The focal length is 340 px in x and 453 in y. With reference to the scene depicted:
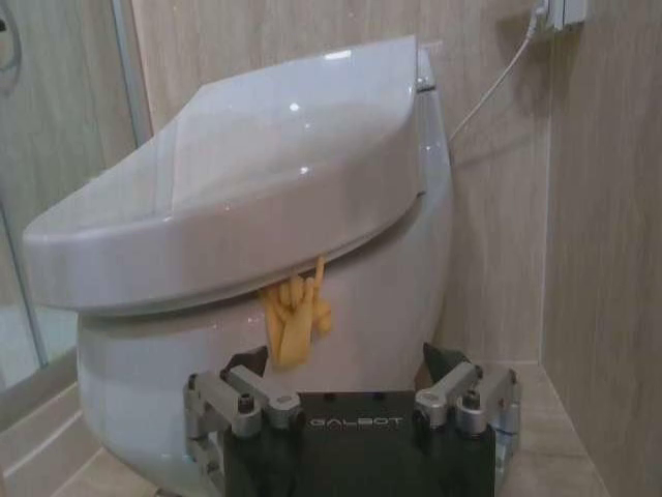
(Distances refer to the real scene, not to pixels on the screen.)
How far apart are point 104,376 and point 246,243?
0.394 feet

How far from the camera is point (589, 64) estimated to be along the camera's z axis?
1.726 feet

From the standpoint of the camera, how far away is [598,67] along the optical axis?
1.629 ft

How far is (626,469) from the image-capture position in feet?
1.263

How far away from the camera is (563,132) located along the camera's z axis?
0.633 m

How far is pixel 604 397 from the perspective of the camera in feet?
1.426

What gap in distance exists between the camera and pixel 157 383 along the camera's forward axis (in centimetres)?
20.5

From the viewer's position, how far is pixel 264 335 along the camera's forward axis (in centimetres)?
20.5

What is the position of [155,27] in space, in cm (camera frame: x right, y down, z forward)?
(-49.6, -46.7, 92.4)

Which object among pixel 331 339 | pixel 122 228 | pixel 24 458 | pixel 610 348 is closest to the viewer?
pixel 122 228

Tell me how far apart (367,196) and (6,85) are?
82.2 cm

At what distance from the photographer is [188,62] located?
0.915 m

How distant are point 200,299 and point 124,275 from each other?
0.042 m

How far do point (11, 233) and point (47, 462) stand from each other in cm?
35.8

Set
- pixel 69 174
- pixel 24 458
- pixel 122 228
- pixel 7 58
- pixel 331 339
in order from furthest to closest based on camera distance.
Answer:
1. pixel 69 174
2. pixel 7 58
3. pixel 24 458
4. pixel 331 339
5. pixel 122 228

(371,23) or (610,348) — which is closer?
(610,348)

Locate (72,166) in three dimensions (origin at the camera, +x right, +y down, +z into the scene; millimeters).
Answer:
(-626, -155, 797)

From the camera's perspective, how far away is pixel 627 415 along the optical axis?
38.6 cm

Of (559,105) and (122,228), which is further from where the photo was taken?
(559,105)

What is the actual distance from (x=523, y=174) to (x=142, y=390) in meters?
0.790

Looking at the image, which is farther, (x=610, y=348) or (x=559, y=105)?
(x=559, y=105)

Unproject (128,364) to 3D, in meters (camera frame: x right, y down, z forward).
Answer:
(-0.129, 0.053, 0.208)

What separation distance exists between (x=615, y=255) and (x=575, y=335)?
151 mm
